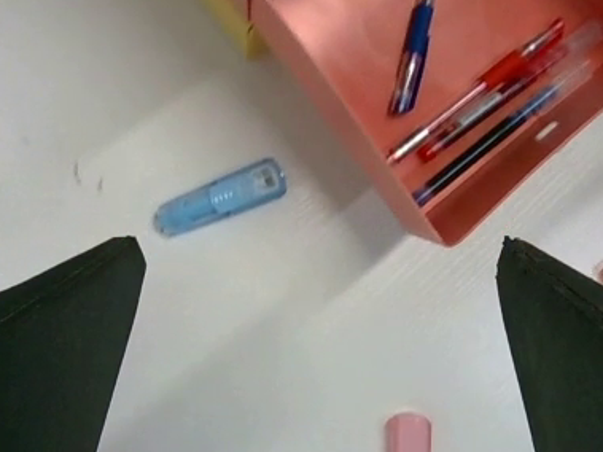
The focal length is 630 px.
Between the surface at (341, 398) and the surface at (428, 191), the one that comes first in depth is the surface at (428, 191).
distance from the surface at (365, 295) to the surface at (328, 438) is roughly 9cm
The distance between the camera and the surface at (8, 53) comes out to 40cm.
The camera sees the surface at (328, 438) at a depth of 41cm.
